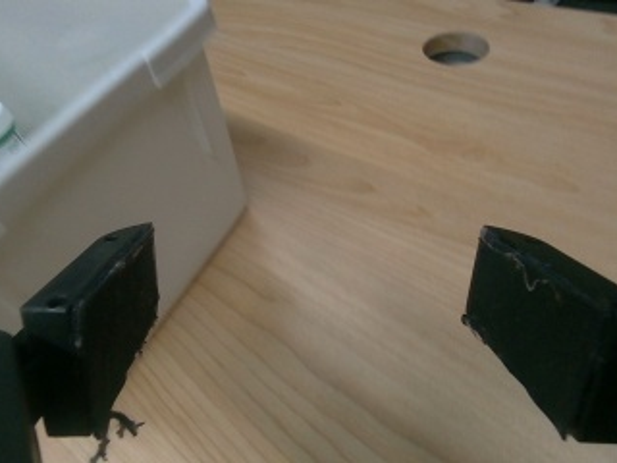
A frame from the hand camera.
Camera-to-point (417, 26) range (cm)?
37.3 centimetres
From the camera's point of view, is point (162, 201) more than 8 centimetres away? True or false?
True
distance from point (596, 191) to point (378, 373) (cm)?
16.1 centimetres
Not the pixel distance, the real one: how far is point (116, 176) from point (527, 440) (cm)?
19.4 centimetres
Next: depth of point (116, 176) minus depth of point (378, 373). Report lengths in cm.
-3.9 centimetres
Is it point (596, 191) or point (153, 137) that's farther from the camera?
Point (596, 191)
